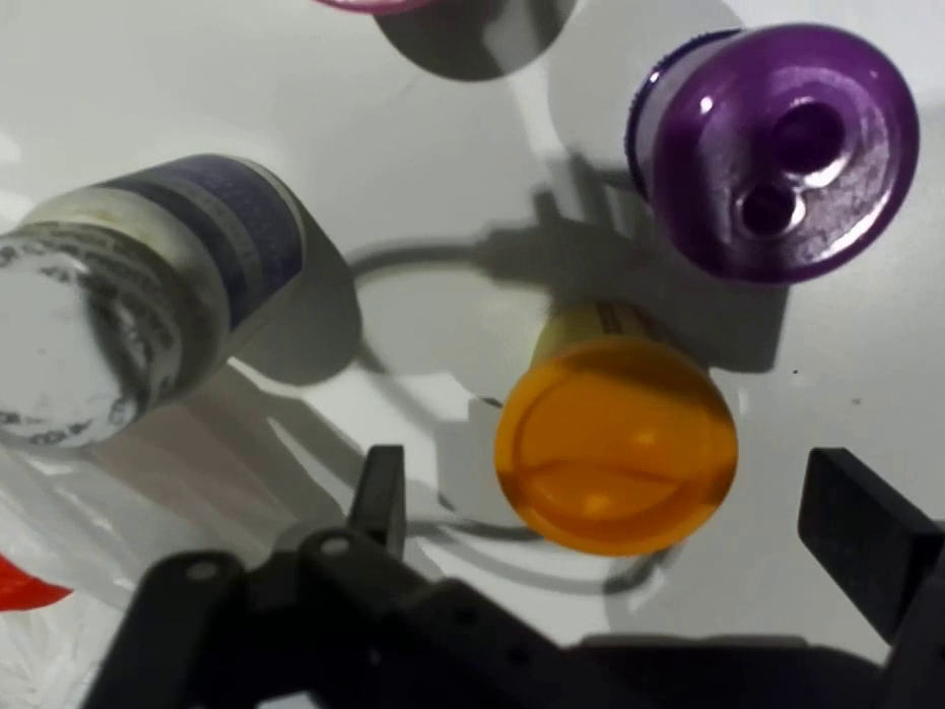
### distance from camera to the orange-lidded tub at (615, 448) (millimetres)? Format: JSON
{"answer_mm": 162}

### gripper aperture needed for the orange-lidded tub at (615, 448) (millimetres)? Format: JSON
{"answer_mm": 52}

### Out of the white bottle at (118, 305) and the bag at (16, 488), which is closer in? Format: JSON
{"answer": "white bottle"}

